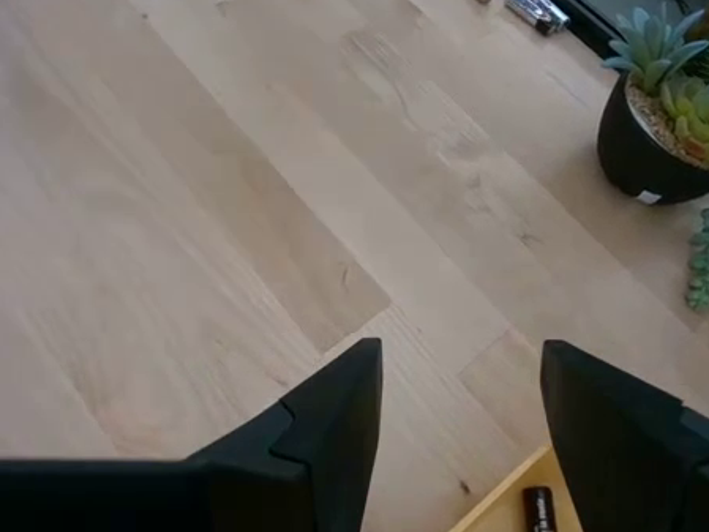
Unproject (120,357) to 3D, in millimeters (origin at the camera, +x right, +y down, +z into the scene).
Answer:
(-105, 42, 245)

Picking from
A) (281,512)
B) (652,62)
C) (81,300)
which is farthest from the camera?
(652,62)

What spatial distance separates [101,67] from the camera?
0.327 metres

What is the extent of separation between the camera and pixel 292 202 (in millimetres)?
298

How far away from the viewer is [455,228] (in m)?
0.305

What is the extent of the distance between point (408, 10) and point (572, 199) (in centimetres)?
20.2

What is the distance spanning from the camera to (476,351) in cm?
26.8

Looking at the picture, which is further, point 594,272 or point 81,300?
point 594,272

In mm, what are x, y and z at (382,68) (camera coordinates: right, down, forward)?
(21, -141, 364)

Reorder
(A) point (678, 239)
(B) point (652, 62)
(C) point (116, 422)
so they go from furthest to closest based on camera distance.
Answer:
(A) point (678, 239)
(B) point (652, 62)
(C) point (116, 422)

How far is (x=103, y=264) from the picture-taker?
0.266 metres

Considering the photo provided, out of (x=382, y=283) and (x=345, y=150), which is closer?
(x=382, y=283)

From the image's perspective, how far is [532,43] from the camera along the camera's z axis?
0.407 metres

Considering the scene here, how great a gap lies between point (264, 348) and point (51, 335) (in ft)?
0.306

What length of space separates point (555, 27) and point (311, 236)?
29.2 centimetres

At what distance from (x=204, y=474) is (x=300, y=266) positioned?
0.802 feet

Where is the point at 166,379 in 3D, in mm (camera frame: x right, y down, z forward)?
(-84, 52, 243)

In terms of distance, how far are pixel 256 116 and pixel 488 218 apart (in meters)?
0.158

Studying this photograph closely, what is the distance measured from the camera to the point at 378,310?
0.272 metres

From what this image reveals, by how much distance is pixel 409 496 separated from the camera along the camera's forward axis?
22.9 cm

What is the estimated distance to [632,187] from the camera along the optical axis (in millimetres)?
323

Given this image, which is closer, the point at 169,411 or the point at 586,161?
the point at 169,411

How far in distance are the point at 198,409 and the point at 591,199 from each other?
273mm
